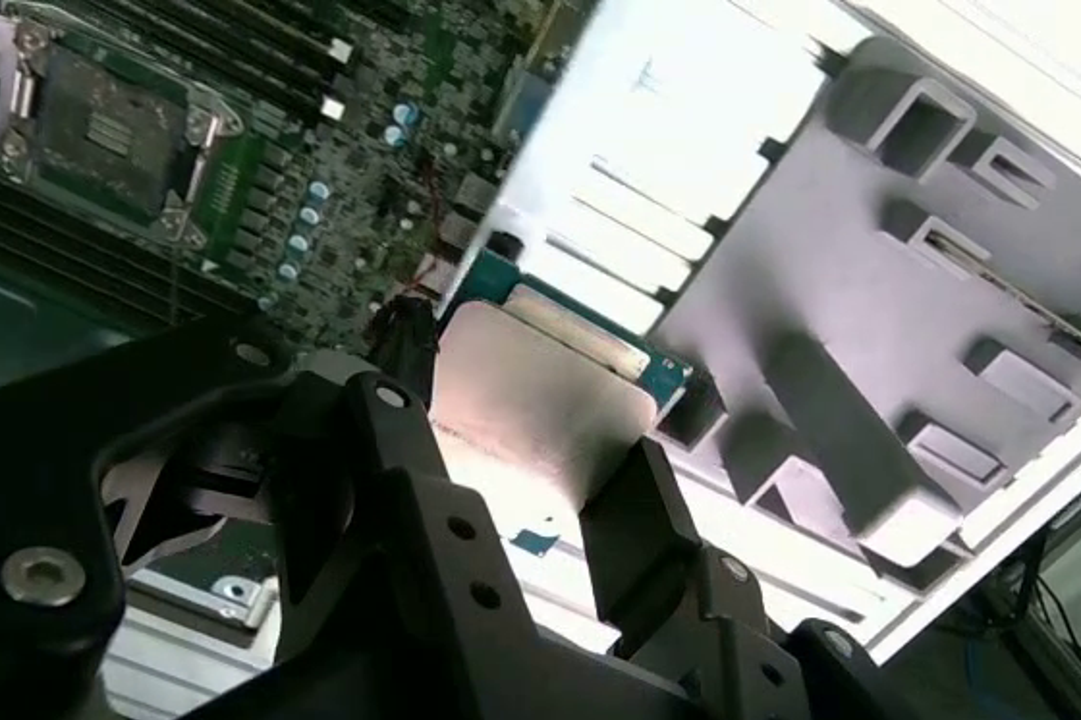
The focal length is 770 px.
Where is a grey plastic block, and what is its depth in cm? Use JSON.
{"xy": [908, 120], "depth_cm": 30.7}
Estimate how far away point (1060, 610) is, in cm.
136.1
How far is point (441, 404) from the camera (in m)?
0.15
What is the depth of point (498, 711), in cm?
6.7
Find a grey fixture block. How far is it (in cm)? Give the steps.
Location: (900, 516)
Edge pixels: (822, 472), (883, 421)
Apparent span = √((883 − 822)² + (472 − 421)²) = 80 px
Actual span ≈ 3.0 cm
Distance from the camera = focal length × actual span ÷ apparent span = 770 × 3.0 ÷ 80 = 28.9 cm
